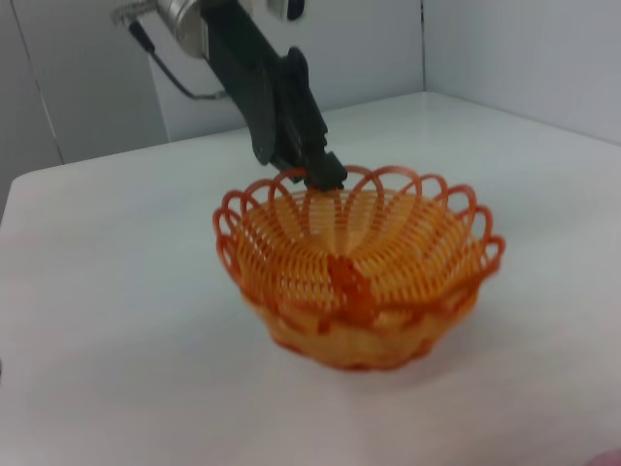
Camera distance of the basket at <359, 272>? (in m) I'd say 0.366 metres.
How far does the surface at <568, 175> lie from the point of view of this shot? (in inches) 21.0 inches.
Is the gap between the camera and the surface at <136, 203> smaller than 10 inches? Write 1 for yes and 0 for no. 0
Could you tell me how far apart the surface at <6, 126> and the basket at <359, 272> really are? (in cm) Best guess: 90.1 centimetres.
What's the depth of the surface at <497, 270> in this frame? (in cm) Maybe 39.2 centimetres.
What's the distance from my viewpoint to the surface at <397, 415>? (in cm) I'd say 28.6 centimetres.
